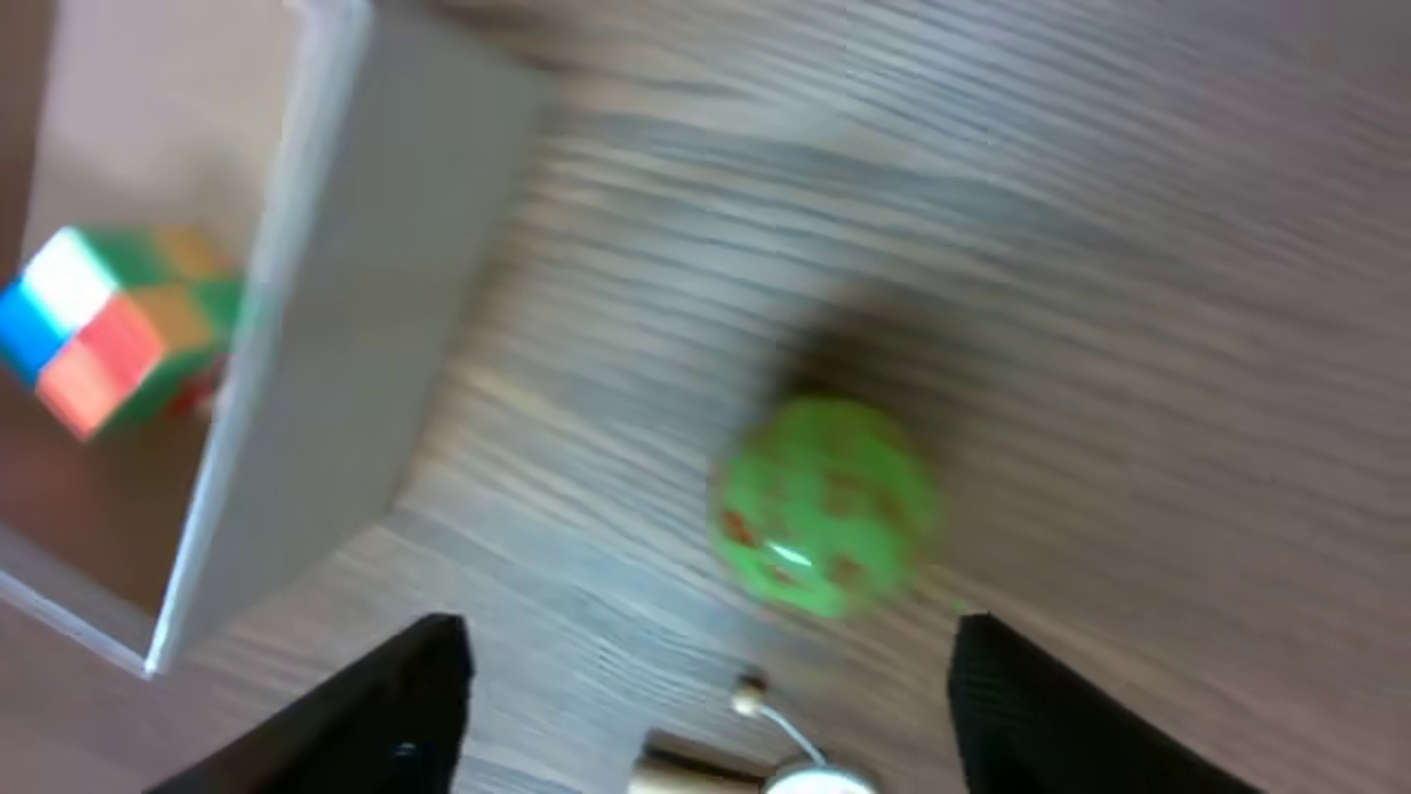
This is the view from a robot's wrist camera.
**Is the green numbered ball at pixel <830, 510>'s width bigger than 1.5 inches? Format: JSON**
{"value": true}

**The colourful puzzle cube at pixel <120, 307> vs the green numbered ball at pixel <830, 510>, which is nearer the lens? Format: JSON**
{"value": "green numbered ball"}

